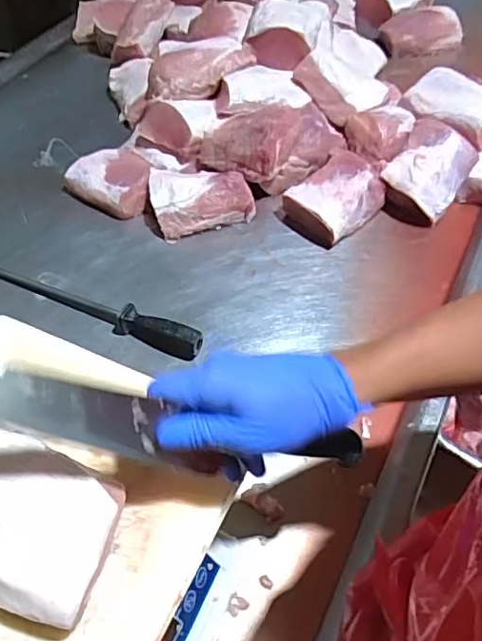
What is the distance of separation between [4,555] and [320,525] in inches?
14.11

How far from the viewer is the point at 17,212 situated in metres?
0.948

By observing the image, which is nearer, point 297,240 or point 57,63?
point 297,240

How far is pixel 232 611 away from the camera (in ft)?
1.823

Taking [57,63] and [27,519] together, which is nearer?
[27,519]

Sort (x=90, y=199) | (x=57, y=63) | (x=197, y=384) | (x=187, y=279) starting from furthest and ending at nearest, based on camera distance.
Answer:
(x=57, y=63)
(x=90, y=199)
(x=187, y=279)
(x=197, y=384)

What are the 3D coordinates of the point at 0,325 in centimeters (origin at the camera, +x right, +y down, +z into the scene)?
(-25.0, 0.5, 56.3)

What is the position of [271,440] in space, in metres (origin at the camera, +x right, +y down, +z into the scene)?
(0.019, 0.079, 0.366)

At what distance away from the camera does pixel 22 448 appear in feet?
1.326

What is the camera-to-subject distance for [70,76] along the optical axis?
133.3 centimetres

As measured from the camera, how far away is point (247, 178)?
0.943 metres

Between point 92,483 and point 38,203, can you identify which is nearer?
point 92,483

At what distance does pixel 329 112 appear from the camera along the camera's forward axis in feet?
3.272

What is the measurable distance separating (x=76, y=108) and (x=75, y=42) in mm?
387

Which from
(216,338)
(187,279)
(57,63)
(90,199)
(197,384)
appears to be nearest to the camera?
(197,384)

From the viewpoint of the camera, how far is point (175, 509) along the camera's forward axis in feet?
1.440

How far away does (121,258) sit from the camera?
2.959ft

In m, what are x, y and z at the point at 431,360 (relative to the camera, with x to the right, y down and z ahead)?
(0.129, 0.028, 0.390)

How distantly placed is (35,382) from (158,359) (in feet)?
1.362

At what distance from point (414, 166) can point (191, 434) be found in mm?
691

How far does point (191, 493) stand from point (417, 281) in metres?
0.548

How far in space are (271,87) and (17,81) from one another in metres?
0.725

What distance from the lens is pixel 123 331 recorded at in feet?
2.542
